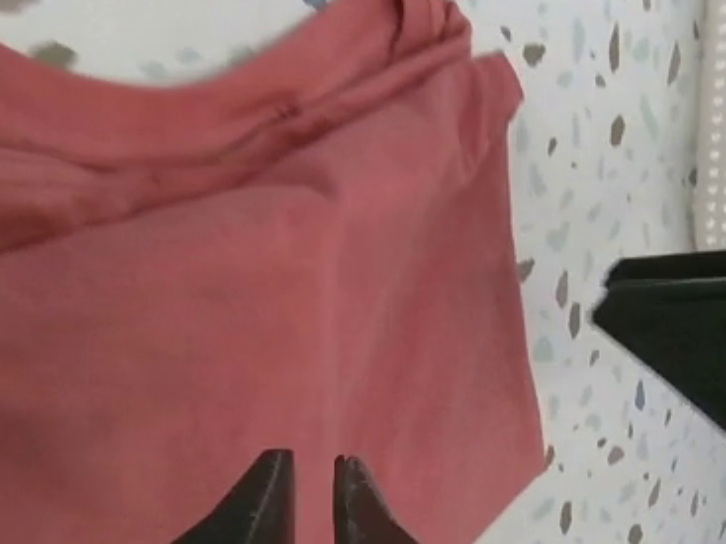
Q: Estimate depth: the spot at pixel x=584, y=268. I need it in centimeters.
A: Around 43.9 centimeters.
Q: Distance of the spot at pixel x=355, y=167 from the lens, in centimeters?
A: Around 26.1 centimeters.
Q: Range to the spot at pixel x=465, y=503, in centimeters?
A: Around 33.7 centimeters.
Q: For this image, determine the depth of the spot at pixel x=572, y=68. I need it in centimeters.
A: Around 41.5 centimeters.
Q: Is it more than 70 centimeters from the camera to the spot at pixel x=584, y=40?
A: No.
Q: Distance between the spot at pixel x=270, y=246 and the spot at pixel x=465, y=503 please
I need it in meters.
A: Around 0.171 meters.
